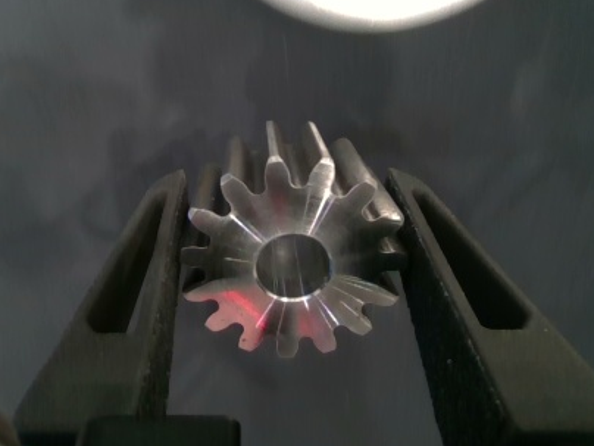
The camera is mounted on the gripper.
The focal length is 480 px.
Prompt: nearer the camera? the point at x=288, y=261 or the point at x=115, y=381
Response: That would be the point at x=115, y=381.

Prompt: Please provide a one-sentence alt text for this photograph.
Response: A shiny metal gear with a round central hole is positioned between two dark gripper fingers above a dark grey surface.

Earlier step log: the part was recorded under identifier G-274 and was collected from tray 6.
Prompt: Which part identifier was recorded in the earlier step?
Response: Identifier G-274

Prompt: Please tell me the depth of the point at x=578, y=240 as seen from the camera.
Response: I'd say 210 millimeters.

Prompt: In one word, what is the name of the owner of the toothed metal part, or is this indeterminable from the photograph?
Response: Indeterminable

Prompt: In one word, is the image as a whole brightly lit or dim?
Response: Dim

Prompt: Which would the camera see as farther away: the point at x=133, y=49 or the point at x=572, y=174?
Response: The point at x=572, y=174, it's more distant.

